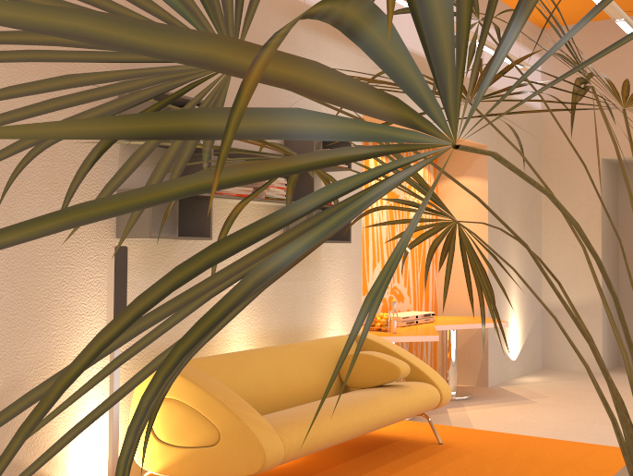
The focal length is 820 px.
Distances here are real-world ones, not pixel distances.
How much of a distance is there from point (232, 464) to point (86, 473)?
2.80ft

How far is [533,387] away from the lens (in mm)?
8724

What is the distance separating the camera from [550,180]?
401 inches

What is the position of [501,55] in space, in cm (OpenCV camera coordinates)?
(17, -17, 74)

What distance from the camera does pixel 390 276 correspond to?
0.91 m

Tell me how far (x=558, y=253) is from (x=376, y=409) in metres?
6.03

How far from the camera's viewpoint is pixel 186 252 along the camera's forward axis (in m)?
4.90

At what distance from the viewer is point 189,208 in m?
4.79

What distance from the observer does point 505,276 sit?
9.18 meters

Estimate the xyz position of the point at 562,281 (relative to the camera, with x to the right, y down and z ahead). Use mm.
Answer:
(3062, 541, 10078)

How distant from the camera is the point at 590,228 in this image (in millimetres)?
9891

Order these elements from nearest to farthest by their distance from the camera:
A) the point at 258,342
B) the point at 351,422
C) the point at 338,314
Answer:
the point at 351,422 < the point at 258,342 < the point at 338,314

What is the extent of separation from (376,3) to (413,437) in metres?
3.53

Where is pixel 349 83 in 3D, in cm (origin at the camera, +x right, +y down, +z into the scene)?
(2, -11, 59)

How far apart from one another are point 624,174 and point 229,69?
184 centimetres

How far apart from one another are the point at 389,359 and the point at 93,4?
4.21 meters

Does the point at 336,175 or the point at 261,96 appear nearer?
the point at 261,96

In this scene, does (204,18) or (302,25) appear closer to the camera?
(204,18)

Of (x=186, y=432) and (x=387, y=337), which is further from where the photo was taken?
(x=387, y=337)

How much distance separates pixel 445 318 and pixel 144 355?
4479 millimetres

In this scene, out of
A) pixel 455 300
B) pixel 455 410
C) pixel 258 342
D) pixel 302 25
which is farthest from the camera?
pixel 455 300

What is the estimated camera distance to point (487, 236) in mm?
8776

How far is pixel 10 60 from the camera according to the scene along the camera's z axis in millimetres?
1470
